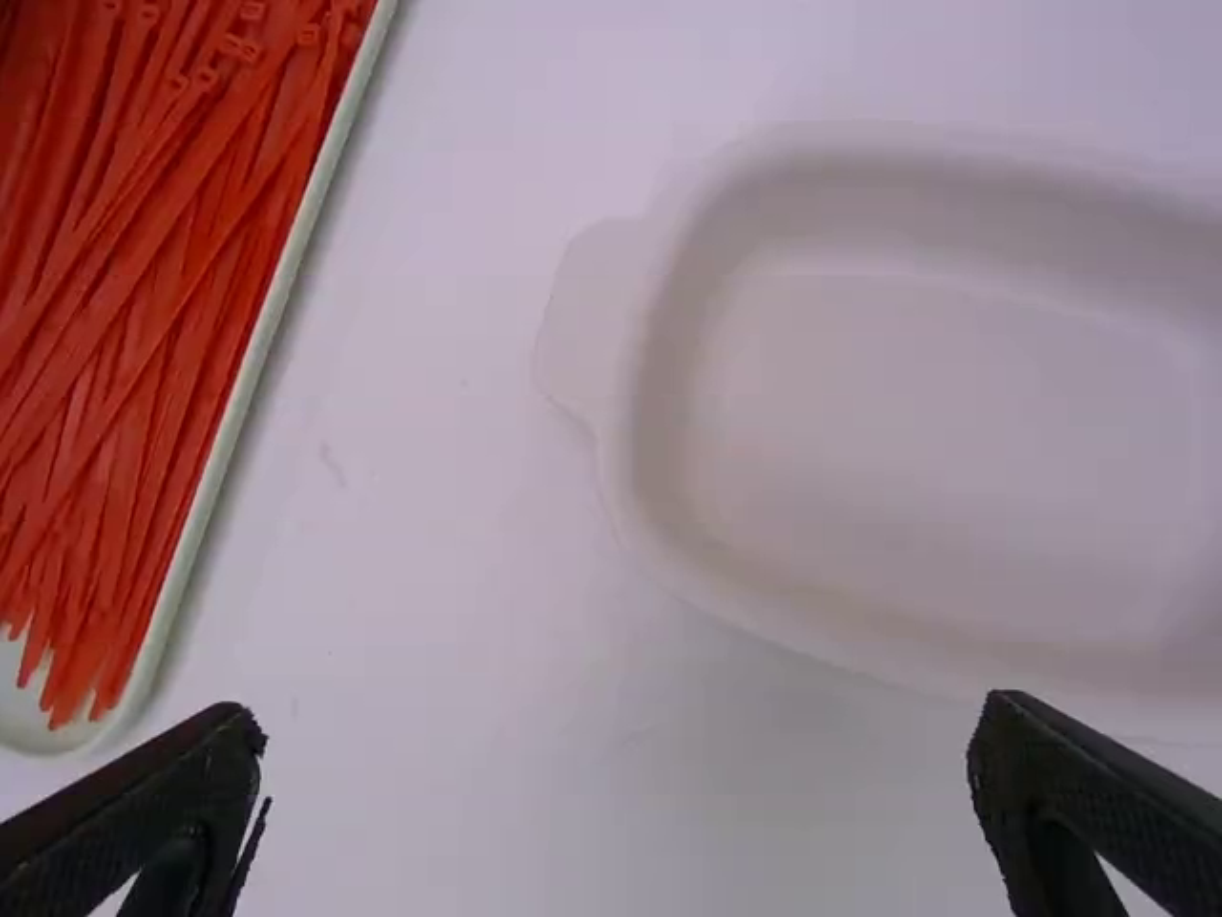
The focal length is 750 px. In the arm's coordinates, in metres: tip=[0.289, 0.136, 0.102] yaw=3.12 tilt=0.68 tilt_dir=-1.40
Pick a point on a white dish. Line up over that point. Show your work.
White dish: pixel (917, 440)
Going straight down, the gripper lands at: (691, 675)
Offset right in the image ≈ 0.072 m
Offset up in the image ≈ 0.071 m
Image right, in the arm's axes = (cos(yaw), sin(yaw)) = (cos(3.12), sin(3.12)) = (-1.000, 0.022)
Image up, in the arm's axes = (-sin(yaw), cos(yaw)) = (-0.022, -1.000)
Move = offset right × image right + offset up × image up = 0.072 × (-1.000, 0.022) + 0.071 × (-0.022, -1.000) = (-0.074, -0.069) m
Goal = tip + move = (0.289, 0.136) + (-0.074, -0.069) = (0.215, 0.067) m
Length of the move = √((-0.074)² + (-0.069)²) = 0.101 m
Lined up to begin with (within 0.02 m)? 0.101 ≥ 0.02, so no
